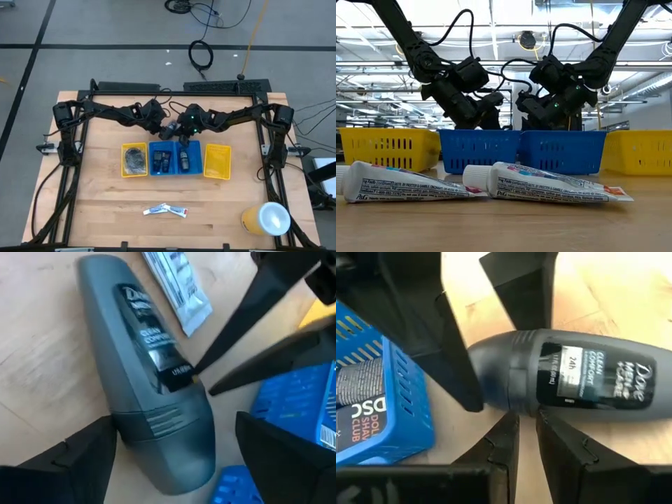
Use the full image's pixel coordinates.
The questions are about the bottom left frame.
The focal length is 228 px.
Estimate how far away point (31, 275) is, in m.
0.106
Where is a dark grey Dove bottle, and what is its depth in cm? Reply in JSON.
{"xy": [140, 371], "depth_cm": 8.9}
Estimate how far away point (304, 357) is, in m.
0.097
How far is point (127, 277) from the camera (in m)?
0.101
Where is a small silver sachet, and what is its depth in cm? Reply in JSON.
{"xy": [175, 283], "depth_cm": 14.3}
